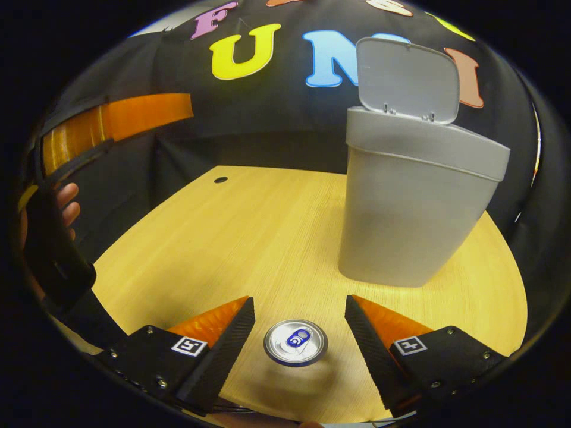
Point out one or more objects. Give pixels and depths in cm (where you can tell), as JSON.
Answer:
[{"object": "upright pop can", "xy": [296, 342]}, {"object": "grey desktop bin", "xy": [417, 201], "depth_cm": 16.0}, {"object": "wooden table", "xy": [227, 238], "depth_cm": 39.7}]

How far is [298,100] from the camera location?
0.492 m

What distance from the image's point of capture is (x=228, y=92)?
0.528 metres

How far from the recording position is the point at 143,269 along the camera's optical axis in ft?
1.080

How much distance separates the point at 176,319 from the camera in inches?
9.31

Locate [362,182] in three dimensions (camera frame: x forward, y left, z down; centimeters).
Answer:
(18.3, -7.9, -3.7)

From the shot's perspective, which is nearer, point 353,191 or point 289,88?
point 353,191

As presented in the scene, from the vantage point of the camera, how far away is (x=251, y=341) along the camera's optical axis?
21.2cm

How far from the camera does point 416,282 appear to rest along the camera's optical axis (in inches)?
9.46

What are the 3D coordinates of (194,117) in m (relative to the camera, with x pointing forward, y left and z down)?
(0.631, 0.390, -0.457)

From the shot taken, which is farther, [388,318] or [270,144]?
[270,144]

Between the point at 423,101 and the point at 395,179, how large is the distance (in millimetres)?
228

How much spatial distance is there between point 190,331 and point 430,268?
1.000 feet

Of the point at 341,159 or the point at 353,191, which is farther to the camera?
the point at 341,159

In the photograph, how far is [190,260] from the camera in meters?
0.351

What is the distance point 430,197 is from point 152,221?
2.133ft

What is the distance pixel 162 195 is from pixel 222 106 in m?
0.551

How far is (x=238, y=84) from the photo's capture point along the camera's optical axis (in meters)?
0.498
